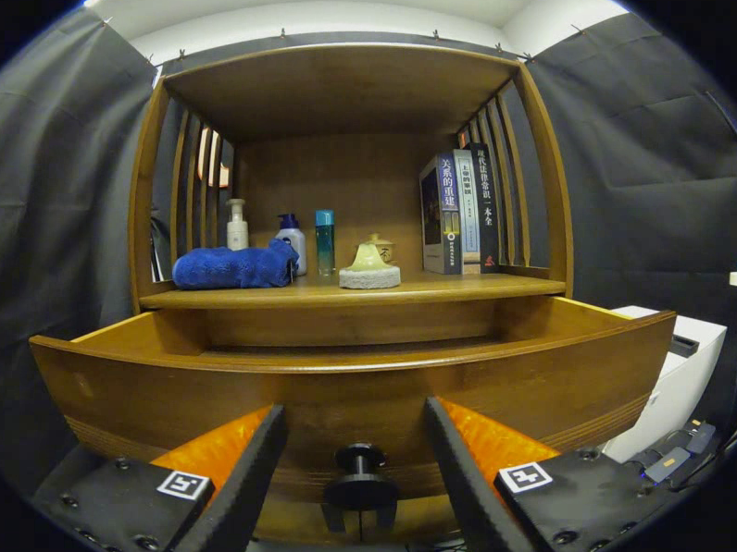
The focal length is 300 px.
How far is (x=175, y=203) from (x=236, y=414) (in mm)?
425

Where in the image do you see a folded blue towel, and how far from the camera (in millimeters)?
[233, 268], 393 millimeters

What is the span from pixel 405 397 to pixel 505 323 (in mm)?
383

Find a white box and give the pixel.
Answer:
(674, 376)

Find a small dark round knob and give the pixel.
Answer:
(360, 478)

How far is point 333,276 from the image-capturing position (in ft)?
1.938

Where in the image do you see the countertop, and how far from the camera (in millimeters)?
(456, 288), 351 millimeters

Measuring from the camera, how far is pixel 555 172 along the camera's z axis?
328mm

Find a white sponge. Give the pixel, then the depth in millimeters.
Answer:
(369, 268), 372 millimeters

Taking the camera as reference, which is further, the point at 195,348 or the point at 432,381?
the point at 195,348

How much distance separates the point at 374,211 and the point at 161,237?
93.2 centimetres

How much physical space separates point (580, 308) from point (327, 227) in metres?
0.490

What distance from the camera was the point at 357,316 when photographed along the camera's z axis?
0.482m

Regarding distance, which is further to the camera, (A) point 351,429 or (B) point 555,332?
(B) point 555,332

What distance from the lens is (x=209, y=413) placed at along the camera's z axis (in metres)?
0.140

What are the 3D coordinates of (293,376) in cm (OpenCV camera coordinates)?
(-3.8, 5.8, 14.2)

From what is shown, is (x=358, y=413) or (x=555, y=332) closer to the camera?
(x=358, y=413)

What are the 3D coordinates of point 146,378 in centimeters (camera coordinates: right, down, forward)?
(-13.3, 7.0, 13.6)

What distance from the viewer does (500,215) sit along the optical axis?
0.514 metres

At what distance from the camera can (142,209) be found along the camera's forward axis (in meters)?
0.319

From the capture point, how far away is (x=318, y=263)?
2.073 ft

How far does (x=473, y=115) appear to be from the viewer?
21.78 inches
